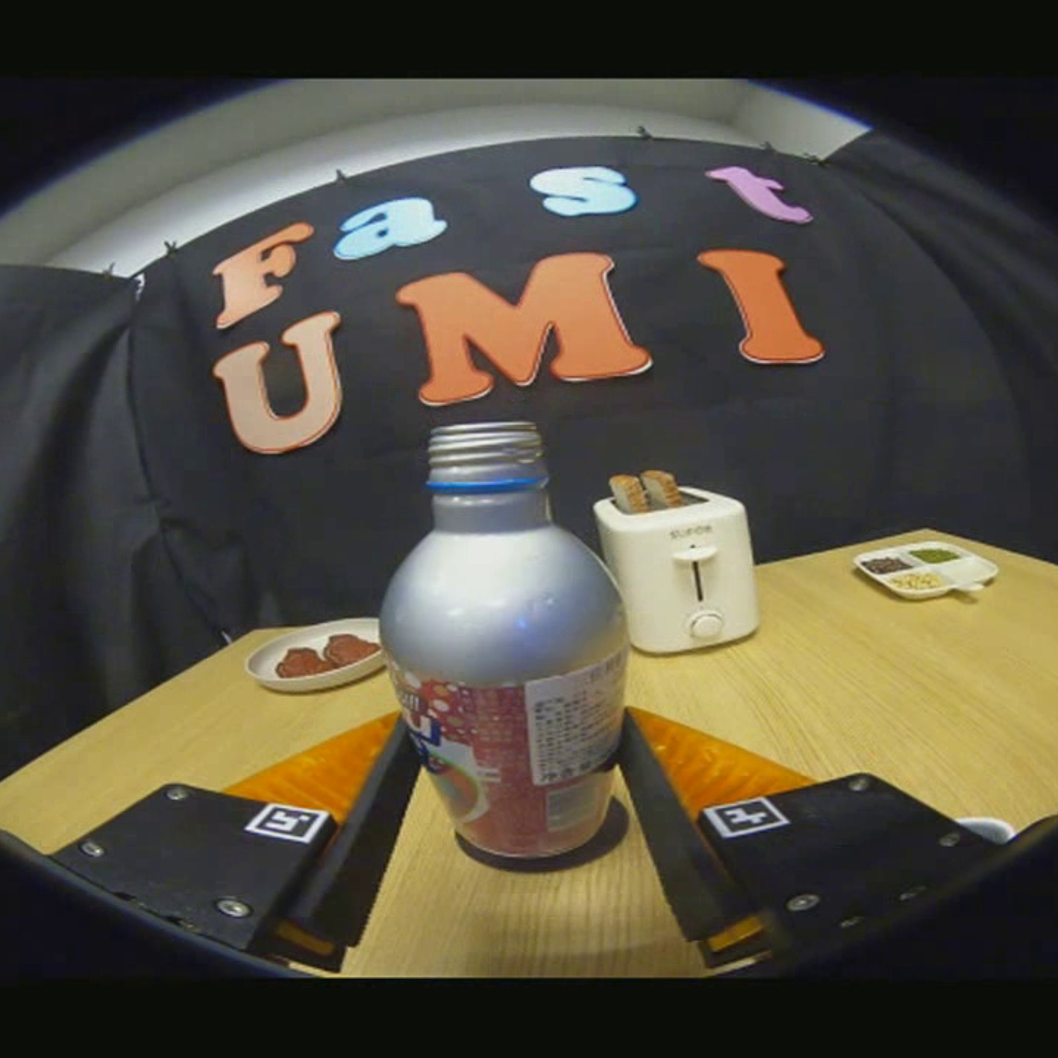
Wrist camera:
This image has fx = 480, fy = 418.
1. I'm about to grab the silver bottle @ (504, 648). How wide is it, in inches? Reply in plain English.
The silver bottle @ (504, 648) measures 2.4 inches across.
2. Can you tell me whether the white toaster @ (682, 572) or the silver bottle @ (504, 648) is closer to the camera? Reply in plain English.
Between the white toaster @ (682, 572) and the silver bottle @ (504, 648), the one more in the foreground is the silver bottle.
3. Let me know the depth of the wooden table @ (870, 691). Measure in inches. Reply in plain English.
The estimated depth of the wooden table @ (870, 691) from the camera is 10.9 inches.
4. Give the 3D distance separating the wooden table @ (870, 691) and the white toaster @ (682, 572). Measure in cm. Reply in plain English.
The actual distance between the wooden table @ (870, 691) and the white toaster @ (682, 572) is close to 21.9 centimeters.
